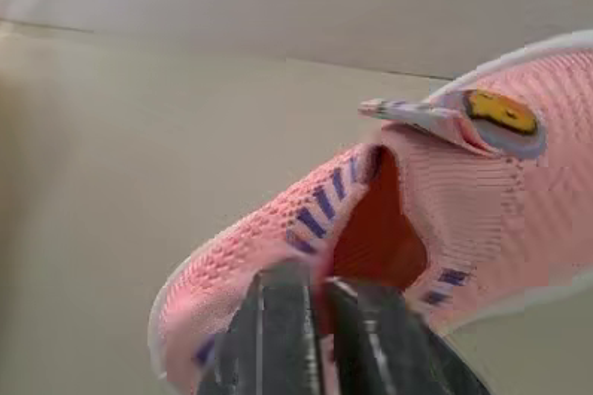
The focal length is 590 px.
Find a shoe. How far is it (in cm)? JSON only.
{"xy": [499, 194], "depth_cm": 13.7}
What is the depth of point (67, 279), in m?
0.219
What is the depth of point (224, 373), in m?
0.071
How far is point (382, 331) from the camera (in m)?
0.078
